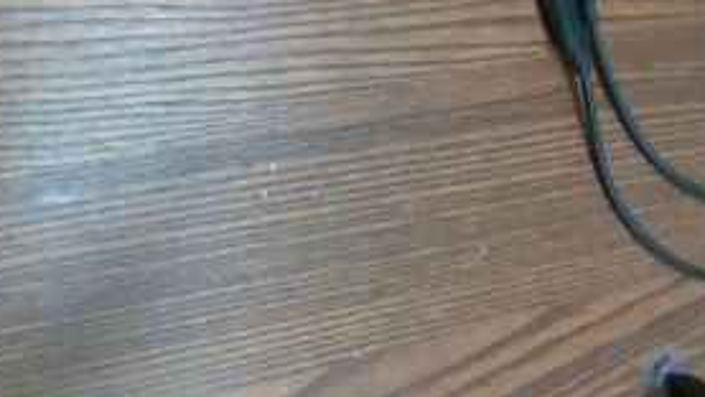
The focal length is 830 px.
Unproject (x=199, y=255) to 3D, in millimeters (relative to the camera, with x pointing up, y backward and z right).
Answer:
(-21, -303, -57)

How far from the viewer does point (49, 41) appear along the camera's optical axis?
277 mm

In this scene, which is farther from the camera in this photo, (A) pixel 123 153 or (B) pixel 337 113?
(B) pixel 337 113

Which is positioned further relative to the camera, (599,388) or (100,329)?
(599,388)

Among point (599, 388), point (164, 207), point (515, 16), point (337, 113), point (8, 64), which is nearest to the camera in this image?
point (8, 64)

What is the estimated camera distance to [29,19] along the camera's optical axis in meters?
0.273

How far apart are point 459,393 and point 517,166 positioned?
0.316 ft

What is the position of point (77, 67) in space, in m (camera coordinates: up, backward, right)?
(0.046, -0.281, -0.097)

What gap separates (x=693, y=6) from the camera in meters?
0.400

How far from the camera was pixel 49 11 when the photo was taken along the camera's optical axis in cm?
27.6

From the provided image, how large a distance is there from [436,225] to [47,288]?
0.155 m

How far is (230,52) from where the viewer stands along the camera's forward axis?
30.5 centimetres

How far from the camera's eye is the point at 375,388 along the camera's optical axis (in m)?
0.336

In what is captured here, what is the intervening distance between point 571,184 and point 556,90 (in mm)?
41

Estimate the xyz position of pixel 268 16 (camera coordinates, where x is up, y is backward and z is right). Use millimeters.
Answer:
(70, -311, -33)

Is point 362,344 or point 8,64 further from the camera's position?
point 362,344

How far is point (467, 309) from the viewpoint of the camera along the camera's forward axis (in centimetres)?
35.2

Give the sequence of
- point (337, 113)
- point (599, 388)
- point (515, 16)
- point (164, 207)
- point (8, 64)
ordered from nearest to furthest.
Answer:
point (8, 64), point (164, 207), point (337, 113), point (515, 16), point (599, 388)

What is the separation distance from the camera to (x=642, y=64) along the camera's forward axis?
387 millimetres

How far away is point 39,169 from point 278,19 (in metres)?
0.106

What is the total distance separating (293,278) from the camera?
1.048 feet

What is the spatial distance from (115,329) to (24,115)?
8.2 cm

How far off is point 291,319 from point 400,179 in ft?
0.231
